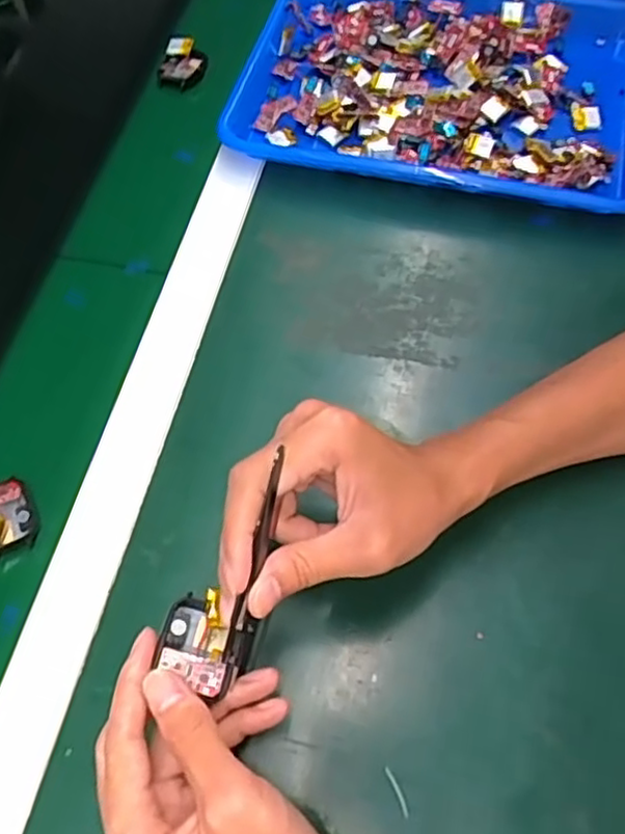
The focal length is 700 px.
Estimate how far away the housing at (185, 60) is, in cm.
64.1
